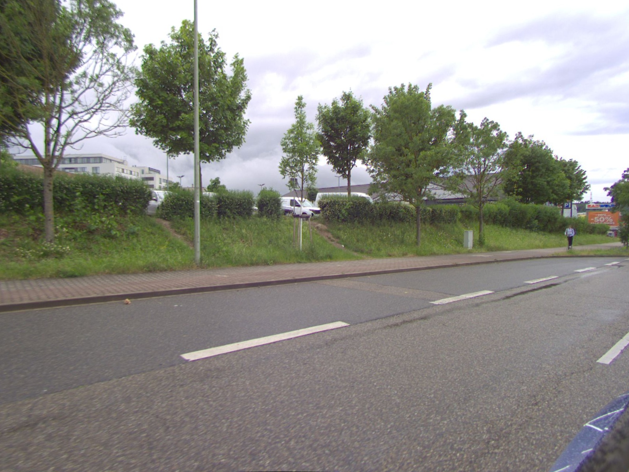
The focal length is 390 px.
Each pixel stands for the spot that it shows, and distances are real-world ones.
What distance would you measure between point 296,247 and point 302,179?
2798 mm

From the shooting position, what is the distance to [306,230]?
1926 centimetres

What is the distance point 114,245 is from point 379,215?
17745mm

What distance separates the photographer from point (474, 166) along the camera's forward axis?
28396 millimetres

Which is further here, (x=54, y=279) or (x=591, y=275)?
(x=591, y=275)

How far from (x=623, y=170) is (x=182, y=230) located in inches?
2072

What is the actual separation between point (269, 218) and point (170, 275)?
30.3 feet

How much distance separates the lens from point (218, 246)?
48.4 feet

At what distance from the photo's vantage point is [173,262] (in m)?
11.6

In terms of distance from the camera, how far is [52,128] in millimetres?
9894

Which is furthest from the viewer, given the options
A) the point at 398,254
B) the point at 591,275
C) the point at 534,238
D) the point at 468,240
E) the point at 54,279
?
the point at 534,238

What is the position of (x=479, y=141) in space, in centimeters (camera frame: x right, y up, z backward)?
(1119, 623, -2758)

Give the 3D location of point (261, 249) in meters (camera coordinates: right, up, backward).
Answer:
(-1.95, -0.48, -14.24)

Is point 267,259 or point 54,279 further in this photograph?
point 267,259

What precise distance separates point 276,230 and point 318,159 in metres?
3.86

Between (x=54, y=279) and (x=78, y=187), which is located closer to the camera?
(x=54, y=279)

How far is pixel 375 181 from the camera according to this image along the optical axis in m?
21.8

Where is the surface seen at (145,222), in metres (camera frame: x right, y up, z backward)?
(-6.42, 0.51, -14.35)

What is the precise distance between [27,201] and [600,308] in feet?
51.3

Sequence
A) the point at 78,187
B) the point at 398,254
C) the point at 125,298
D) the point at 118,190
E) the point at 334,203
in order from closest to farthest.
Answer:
the point at 125,298 → the point at 78,187 → the point at 118,190 → the point at 398,254 → the point at 334,203

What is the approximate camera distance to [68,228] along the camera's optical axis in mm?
12131

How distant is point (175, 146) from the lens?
56.0 ft

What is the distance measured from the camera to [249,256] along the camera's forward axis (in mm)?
13616
